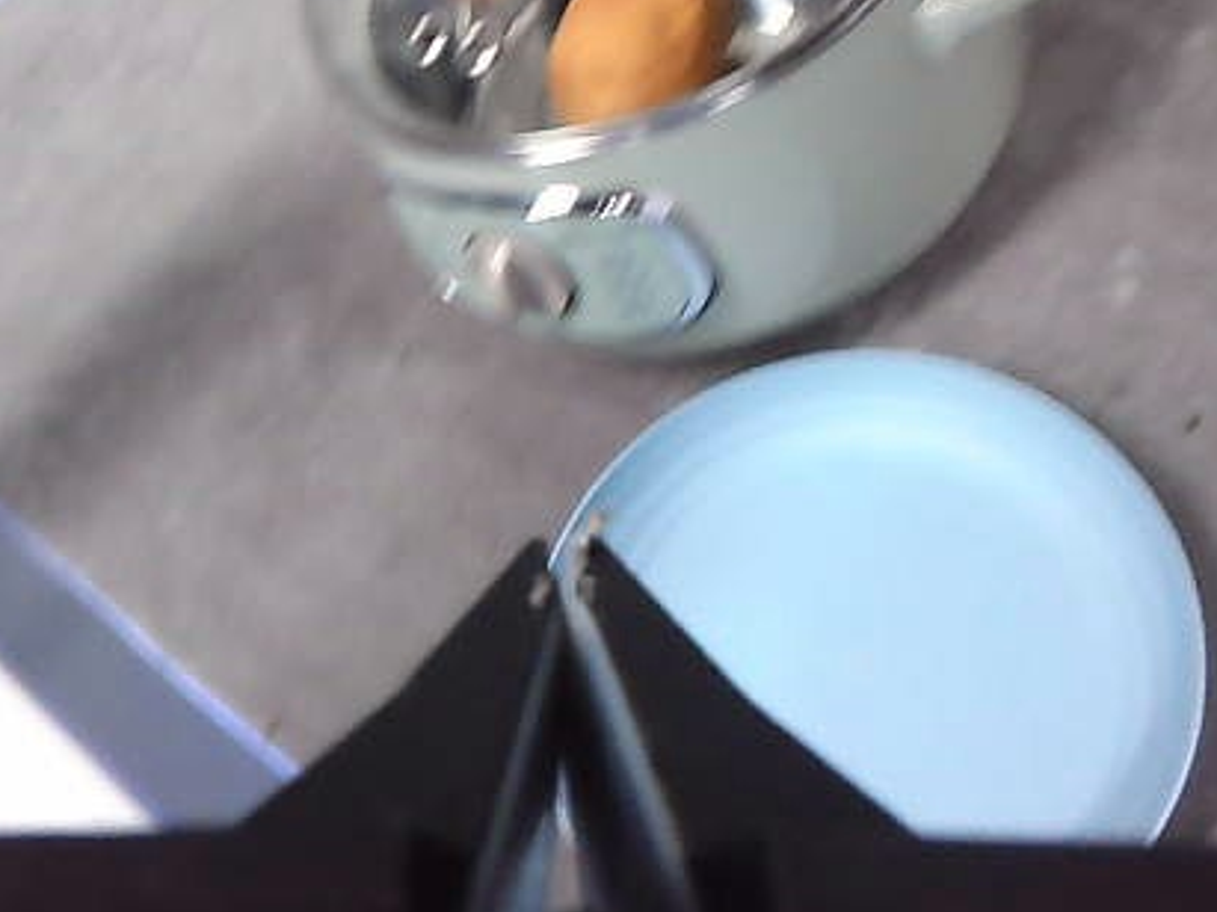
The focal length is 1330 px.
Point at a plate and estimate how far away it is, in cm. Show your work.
Pixel: (928, 570)
Edge pixels: (706, 391), (1185, 774)
Size in the image = sqrt((1185 - 706)**2 + (774 - 391)**2) = 613 px
True size ~ 18.7 cm
Distance = focal length * true size / size in the image = 1330 * 18.7 / 613 = 40.6 cm
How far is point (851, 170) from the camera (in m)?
0.425
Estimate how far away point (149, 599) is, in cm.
53.6
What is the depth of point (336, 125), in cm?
67.0
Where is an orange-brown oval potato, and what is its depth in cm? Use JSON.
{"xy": [644, 31], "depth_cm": 46.9}
